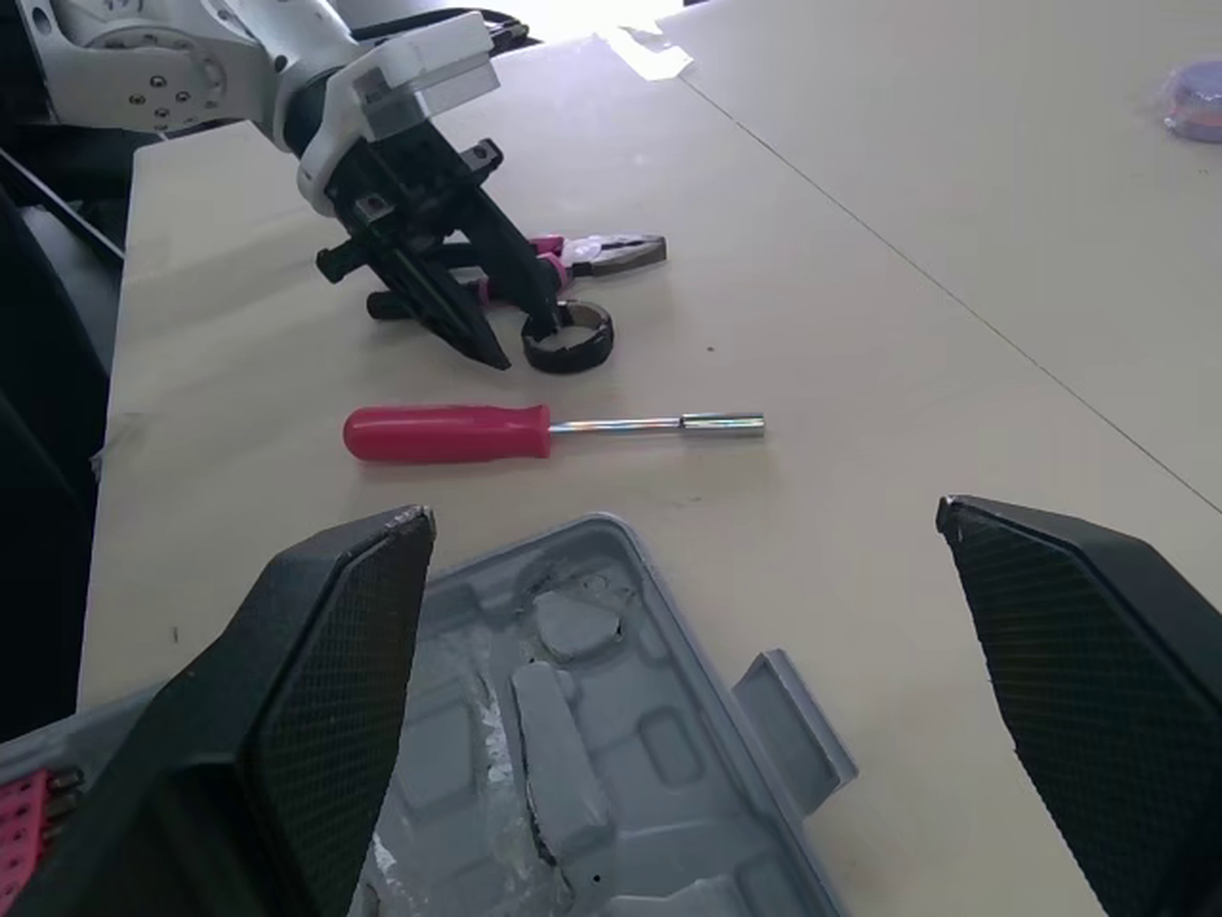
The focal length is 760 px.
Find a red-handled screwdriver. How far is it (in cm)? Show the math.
Pixel: (379, 434)
Endpoints: (344, 436), (762, 431)
Apparent span = √((762 − 344)² + (436 − 431)²) = 418 px
True span ≈ 17.1 cm
Distance = focal length × true span ÷ apparent span = 760 × 17.1 ÷ 418 = 31.1 cm
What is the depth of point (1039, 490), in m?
0.273
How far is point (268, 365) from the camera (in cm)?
37.5
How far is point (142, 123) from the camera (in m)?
0.332
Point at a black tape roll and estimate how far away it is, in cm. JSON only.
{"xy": [579, 314], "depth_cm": 36.0}
